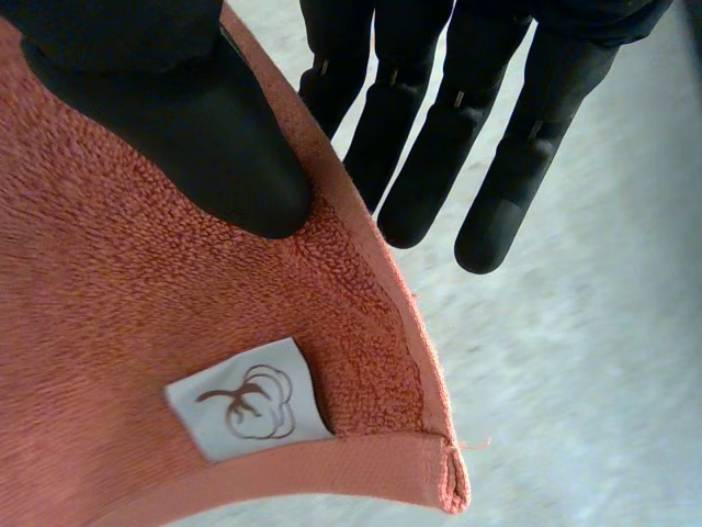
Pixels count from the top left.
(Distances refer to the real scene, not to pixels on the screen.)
The Euclidean distance from point <678, 98> to point <495, 494> measures 96.0cm.
Point <667, 391> lies at a distance from point <488, 354> of about 52.5cm.
A string stretched from point <612, 123> to point <521, 462> would measure 69.6cm.
The camera depth at point <612, 123> is 88.6cm.
The estimated depth of point <488, 354> from the camera is 73.3cm.
Of point <495, 494> and point <667, 391>, the camera is farther from point <667, 391>.
Along the camera's viewing axis, point <521, 462> is 75.9cm out.
The camera sees point <678, 98> at a depth of 98.5cm.
